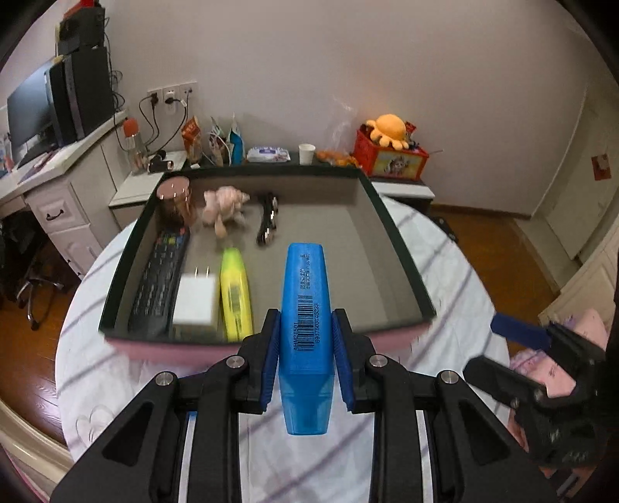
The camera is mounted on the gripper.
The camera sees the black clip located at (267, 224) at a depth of 11 in.
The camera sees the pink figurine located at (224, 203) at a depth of 9 in.
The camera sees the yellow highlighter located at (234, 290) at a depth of 8 in.
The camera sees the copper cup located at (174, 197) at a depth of 10 in.
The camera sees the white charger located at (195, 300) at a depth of 8 in.
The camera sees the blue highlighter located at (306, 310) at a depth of 5 in.
